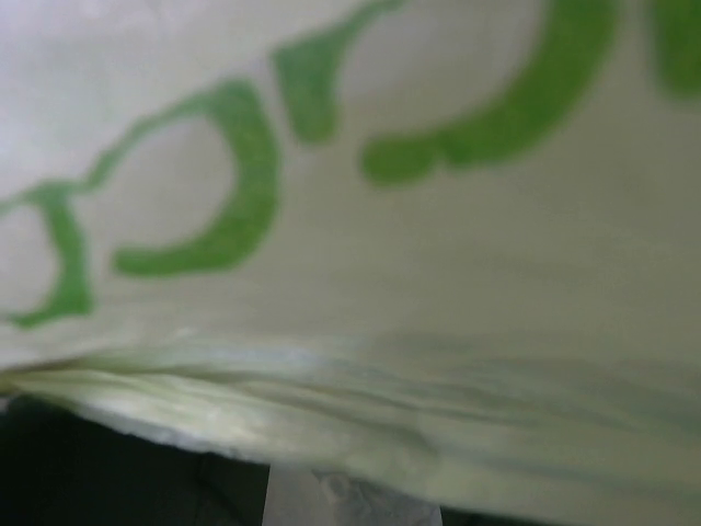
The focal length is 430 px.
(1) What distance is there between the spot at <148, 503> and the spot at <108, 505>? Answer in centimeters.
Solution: Best guess: 0.9 centimeters.
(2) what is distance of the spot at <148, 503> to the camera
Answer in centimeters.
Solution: Roughly 5.6 centimeters.
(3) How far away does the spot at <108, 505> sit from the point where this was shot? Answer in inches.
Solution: I'd say 1.9 inches.
